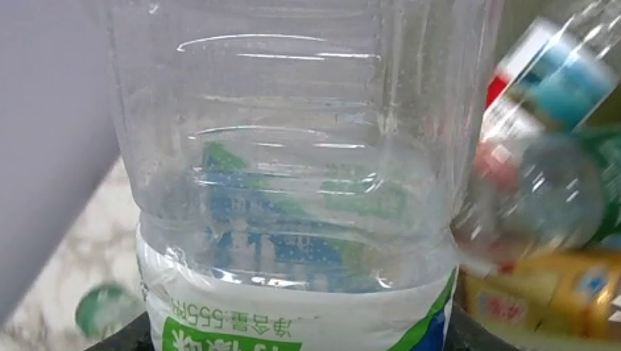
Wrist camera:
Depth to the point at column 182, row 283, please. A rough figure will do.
96 millimetres.
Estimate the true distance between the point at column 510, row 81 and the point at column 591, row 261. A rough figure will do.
111 millimetres.
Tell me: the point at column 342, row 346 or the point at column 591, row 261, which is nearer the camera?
The point at column 342, row 346.
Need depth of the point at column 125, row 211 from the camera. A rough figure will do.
758 millimetres.
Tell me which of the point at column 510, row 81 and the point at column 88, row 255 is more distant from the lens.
The point at column 88, row 255.
